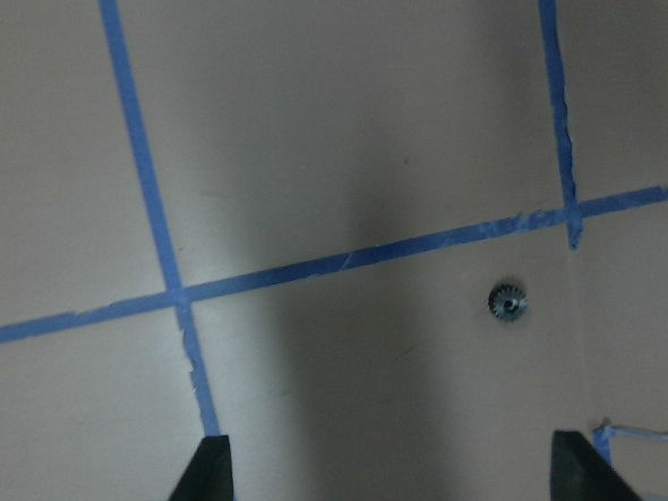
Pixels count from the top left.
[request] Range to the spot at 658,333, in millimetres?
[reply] Estimated at 324 millimetres.
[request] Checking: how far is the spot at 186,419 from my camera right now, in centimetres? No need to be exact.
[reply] Around 33 centimetres.
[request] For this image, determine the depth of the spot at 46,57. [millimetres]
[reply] Approximately 303 millimetres.
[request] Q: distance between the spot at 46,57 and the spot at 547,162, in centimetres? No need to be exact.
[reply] Looks like 30 centimetres.
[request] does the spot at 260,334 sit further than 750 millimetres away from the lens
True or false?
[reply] false
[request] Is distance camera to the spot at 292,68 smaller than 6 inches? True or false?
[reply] false
